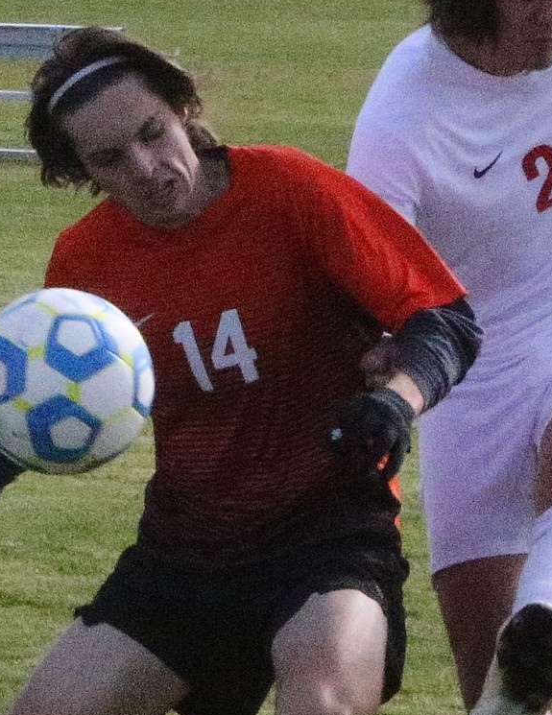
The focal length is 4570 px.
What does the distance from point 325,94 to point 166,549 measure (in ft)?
97.4

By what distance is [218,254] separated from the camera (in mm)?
7862

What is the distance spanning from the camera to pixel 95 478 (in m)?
16.4

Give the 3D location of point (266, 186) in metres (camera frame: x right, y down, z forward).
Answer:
(-0.02, -0.30, 7.91)

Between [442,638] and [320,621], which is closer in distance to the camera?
[320,621]

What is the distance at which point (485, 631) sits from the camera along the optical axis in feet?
28.4

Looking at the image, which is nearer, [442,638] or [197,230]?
[197,230]

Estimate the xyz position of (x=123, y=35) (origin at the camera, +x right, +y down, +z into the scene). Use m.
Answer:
(-0.26, -0.56, 7.91)

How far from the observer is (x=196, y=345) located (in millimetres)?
7846

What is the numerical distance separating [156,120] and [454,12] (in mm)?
910

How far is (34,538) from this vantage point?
14829 mm

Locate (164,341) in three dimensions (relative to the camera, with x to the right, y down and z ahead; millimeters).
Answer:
(-192, -28, 7894)

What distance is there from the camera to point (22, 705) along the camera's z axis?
7871 mm

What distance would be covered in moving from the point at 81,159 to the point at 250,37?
3819 cm

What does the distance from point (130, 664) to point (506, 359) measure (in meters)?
1.14

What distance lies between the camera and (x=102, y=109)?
765 cm

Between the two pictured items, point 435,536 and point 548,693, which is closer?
point 548,693

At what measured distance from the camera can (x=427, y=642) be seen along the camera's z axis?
13.0m

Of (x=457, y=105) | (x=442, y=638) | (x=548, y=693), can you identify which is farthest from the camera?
(x=442, y=638)

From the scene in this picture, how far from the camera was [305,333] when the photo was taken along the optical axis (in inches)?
311

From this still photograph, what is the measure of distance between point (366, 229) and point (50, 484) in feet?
28.3

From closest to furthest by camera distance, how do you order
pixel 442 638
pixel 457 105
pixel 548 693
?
pixel 548 693
pixel 457 105
pixel 442 638

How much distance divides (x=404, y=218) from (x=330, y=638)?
920 millimetres
